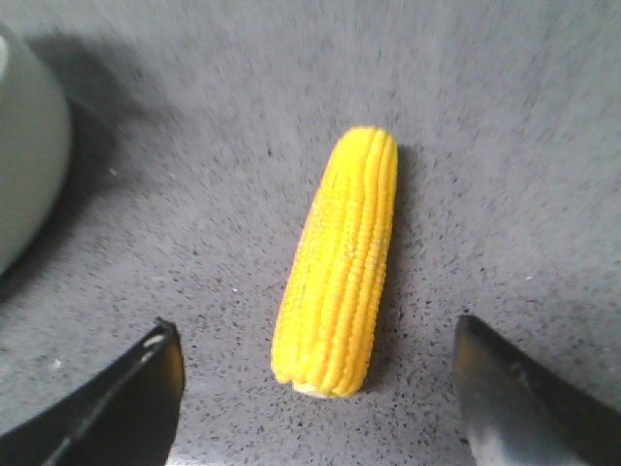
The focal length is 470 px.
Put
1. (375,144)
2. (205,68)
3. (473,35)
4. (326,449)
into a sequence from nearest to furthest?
(326,449), (375,144), (473,35), (205,68)

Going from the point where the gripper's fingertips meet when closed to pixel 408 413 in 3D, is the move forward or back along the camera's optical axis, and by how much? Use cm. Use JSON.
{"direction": "forward", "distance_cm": 13.5}

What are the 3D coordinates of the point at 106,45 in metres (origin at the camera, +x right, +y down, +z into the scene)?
(-0.181, -0.154, 0.416)

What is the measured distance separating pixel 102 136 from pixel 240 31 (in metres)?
0.140

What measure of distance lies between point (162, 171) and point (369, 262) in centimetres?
18.0

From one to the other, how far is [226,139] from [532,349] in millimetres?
241

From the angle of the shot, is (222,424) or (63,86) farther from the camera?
(63,86)

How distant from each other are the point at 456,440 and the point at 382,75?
9.57 inches

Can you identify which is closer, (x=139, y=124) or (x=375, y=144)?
(x=375, y=144)

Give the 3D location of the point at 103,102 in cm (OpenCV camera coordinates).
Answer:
(-17.0, -9.7, 38.6)

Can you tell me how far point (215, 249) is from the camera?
12.29 inches

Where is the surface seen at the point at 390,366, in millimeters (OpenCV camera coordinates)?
(42, 79, 263)

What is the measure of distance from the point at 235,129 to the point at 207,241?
89mm

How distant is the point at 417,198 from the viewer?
302 millimetres

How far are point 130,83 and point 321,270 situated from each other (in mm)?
253

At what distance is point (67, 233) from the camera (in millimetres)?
338

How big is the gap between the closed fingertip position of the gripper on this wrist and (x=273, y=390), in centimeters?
16.6

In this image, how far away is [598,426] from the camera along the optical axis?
2.73 inches

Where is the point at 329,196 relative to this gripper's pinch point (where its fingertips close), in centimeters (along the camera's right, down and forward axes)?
(0.8, -4.7, 14.8)

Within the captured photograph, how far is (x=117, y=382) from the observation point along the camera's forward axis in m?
0.088

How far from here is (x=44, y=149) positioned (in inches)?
12.31

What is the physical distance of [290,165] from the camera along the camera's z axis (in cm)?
32.9

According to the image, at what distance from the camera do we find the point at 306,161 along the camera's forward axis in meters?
0.328

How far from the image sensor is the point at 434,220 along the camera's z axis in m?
0.294

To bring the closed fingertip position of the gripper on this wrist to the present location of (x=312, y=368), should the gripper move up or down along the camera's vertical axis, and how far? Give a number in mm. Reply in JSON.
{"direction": "down", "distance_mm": 37}

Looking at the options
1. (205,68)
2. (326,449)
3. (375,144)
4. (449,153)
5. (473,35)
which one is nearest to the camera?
(326,449)

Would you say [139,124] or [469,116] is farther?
[139,124]
